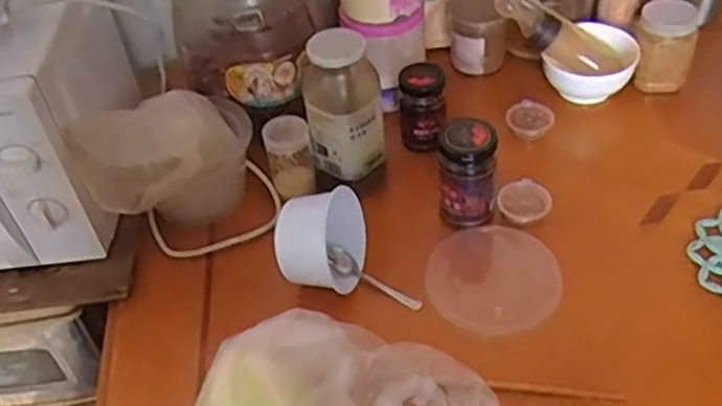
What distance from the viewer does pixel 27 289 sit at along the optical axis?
79.7 centimetres

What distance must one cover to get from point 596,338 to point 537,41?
1.300 ft

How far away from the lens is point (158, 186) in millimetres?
735

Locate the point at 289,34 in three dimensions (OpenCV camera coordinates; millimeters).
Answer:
(-85, -201, 857)

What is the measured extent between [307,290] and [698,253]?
42.4 cm

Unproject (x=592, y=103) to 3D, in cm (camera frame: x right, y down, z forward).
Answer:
(31.2, -13.4, 97.1)

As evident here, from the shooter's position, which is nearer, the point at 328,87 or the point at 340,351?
the point at 340,351

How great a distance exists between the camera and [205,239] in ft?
2.789

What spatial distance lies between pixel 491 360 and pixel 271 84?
0.409 meters

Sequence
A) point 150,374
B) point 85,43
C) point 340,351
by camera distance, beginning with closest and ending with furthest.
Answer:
point 340,351
point 150,374
point 85,43

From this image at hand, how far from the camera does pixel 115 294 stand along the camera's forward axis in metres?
0.788

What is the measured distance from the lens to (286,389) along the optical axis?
62.8 cm

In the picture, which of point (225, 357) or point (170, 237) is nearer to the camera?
point (225, 357)

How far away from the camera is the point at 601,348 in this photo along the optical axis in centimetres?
71.9

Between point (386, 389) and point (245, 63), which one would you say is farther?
point (245, 63)

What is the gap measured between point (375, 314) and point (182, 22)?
0.424m

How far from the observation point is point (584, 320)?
2.433 feet

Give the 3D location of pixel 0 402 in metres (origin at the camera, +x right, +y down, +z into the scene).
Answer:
(-0.460, 0.254, 0.921)

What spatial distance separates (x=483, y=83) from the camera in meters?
1.031

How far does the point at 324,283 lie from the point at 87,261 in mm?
278

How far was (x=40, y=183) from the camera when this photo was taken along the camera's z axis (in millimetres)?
724

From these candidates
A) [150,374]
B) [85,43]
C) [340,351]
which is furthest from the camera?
[85,43]

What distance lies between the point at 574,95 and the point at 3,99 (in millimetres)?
690
